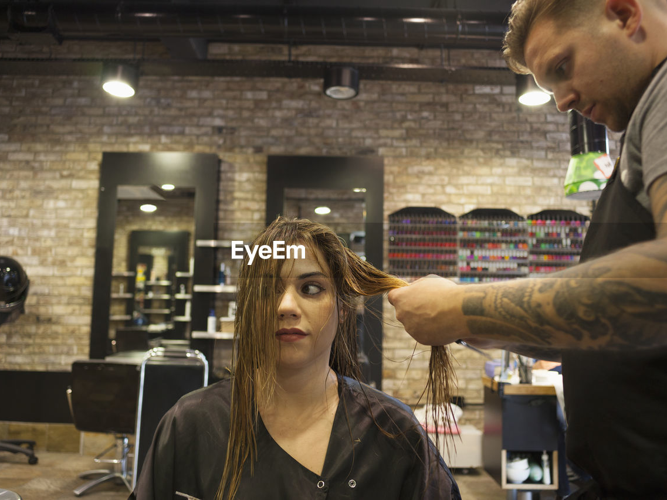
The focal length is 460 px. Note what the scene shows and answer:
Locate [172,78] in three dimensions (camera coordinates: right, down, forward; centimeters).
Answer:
(-165, -176, 471)

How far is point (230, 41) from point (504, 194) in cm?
318

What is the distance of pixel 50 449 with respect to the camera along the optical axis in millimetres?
4371

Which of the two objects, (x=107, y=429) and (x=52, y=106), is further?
(x=52, y=106)

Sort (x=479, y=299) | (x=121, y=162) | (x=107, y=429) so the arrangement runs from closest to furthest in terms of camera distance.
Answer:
1. (x=479, y=299)
2. (x=107, y=429)
3. (x=121, y=162)

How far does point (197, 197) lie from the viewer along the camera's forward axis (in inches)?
177

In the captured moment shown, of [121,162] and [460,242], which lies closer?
[460,242]

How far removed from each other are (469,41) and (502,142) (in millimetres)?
1295

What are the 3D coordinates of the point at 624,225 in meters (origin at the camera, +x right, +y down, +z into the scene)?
(0.45, -0.04, 0.72)

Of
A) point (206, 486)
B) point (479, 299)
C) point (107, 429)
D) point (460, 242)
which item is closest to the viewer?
point (479, 299)

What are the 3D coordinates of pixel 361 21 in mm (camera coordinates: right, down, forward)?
(210, -1750, 3545)

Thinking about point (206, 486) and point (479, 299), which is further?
point (206, 486)

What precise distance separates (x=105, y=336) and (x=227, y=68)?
9.26 feet

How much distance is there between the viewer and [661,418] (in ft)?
2.27

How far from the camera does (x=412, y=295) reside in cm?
81

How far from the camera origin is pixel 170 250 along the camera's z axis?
14.8 ft

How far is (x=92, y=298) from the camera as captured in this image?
4536 millimetres

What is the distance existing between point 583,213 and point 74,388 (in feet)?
15.9

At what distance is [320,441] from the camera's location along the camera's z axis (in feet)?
3.74

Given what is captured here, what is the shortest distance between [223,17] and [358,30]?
1.04 m

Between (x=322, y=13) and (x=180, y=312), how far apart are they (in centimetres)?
294

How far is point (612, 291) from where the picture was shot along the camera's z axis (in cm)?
60

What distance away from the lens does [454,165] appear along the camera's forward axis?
15.4 feet
